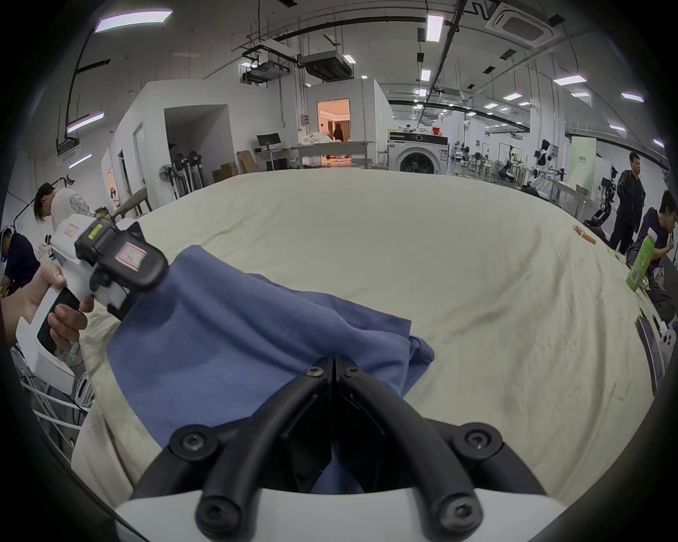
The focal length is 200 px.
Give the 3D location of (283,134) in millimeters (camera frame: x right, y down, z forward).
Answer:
(-1859, -4584, 5555)

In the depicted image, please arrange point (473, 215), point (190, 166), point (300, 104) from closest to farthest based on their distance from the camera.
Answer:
point (473, 215) < point (190, 166) < point (300, 104)

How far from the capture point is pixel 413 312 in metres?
0.163

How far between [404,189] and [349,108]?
690.2 cm

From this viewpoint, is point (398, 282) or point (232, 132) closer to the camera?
point (398, 282)

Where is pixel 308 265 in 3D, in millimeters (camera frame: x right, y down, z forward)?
(-35, -7, 226)

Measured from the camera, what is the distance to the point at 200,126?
4.013m

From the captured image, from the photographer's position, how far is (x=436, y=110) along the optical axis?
16.605 ft

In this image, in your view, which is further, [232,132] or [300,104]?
[300,104]

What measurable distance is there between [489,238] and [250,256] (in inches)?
14.39

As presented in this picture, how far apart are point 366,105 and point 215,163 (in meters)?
5.020

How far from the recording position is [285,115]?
514.4 cm

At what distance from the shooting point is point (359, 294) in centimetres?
18.5

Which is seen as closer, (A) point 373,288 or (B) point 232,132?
(A) point 373,288

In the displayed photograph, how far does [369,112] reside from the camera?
16.656 feet

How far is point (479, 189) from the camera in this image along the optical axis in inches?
23.27

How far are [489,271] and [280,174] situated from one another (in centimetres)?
98.5

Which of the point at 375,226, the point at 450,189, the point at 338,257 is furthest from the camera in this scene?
the point at 450,189

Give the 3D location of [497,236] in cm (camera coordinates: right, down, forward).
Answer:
(26.9, -6.0, 27.0)

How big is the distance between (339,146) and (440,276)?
2027 millimetres

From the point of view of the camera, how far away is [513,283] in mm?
178

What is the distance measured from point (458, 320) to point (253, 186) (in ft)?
2.581

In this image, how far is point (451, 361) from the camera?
12.4 cm
